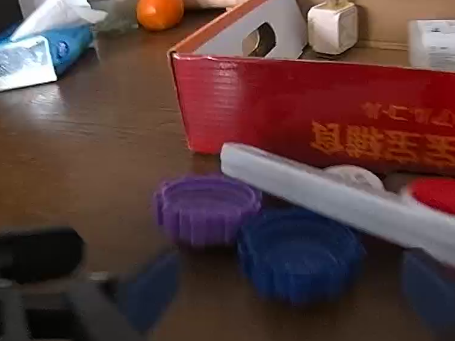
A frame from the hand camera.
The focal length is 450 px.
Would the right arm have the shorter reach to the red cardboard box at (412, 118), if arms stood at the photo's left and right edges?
yes
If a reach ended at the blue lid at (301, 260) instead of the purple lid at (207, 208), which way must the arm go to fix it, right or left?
left
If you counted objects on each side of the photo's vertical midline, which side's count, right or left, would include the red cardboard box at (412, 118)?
right
